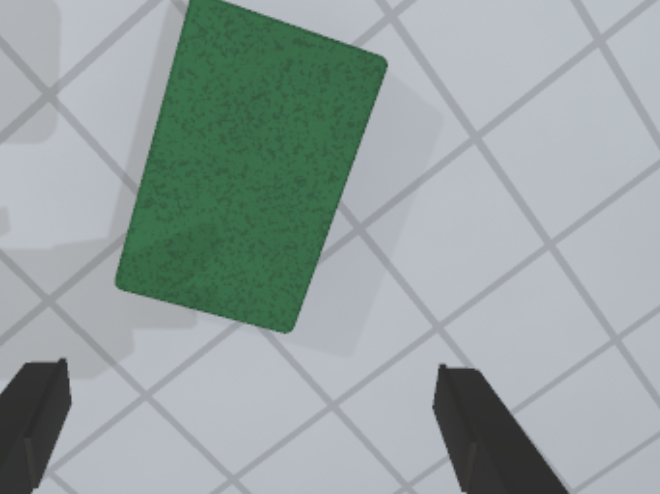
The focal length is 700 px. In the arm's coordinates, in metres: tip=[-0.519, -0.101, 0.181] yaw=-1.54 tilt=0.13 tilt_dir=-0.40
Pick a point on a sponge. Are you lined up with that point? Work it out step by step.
Sponge: pixel (246, 164)
Spot straight below the gripper: (235, 195)
Offset right in the image: about 0.002 m
Offset up in the image: about 0.009 m
Image right, in the arm's axes = (cos(yaw), sin(yaw)) = (cos(-1.54), sin(-1.54)) = (0.031, -1.000)
Image up, in the arm's axes = (-sin(yaw), cos(yaw)) = (1.000, 0.031)
Move = offset right * image right + offset up * image up = 0.002 * (0.031, -1.000) + 0.009 * (1.000, 0.031) = (0.009, -0.002) m
Target = tip + move = (-0.519, -0.101) + (0.009, -0.002) = (-0.510, -0.103) m
Length of the move = sqrt(0.009^2 + (-0.002)^2) = 0.009 m
Lined up (within 0.02 m)? 0.009 < 0.02, so yes
